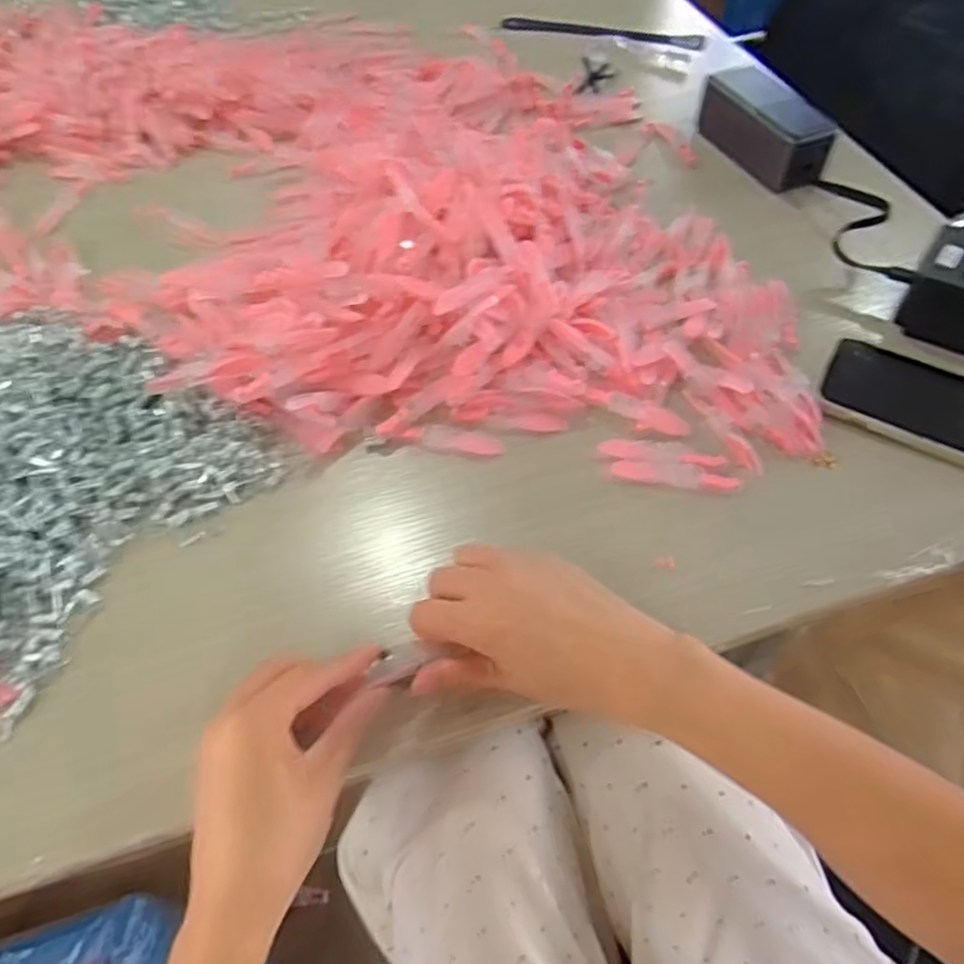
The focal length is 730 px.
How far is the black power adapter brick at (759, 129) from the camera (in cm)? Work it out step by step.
Edges: (706, 81), (821, 172)
Real size ≈ 12.7 cm
Size in pixels = √((821 - 706)² + (172 - 81)²) = 147 px
Distance from the camera = focal length · real size / size in pixels = 730 · 12.7 / 147 = 63.1 cm
